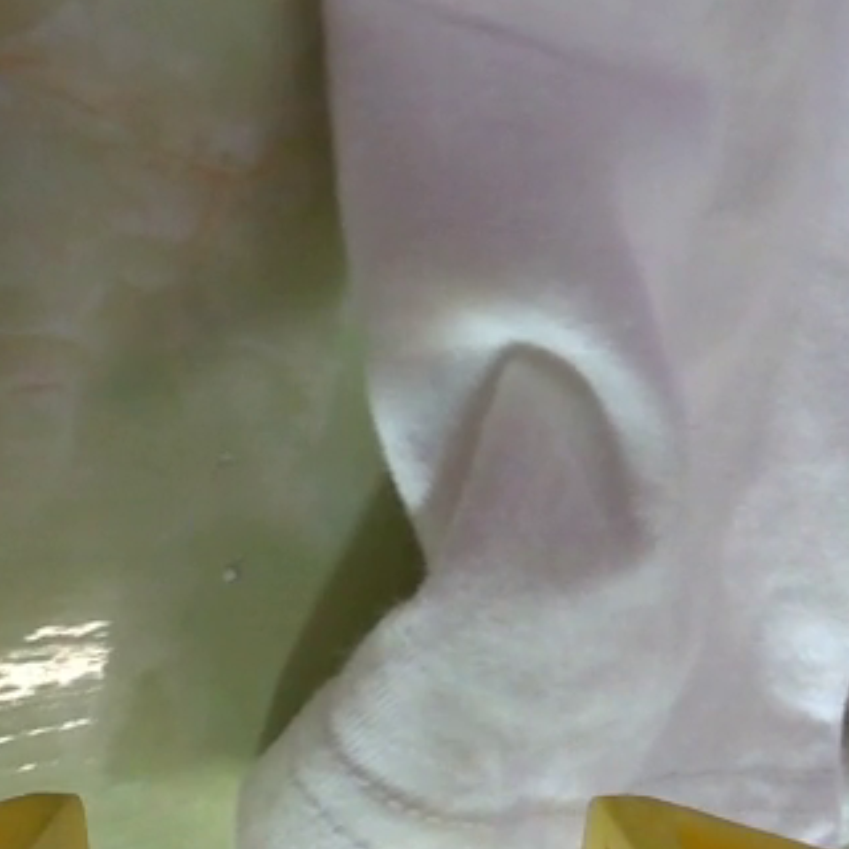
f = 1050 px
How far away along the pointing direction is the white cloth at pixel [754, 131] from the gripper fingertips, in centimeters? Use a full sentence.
Looking down the gripper's axis, the fingertips are behind the white cloth by 8.1 cm.
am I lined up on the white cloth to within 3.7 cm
no
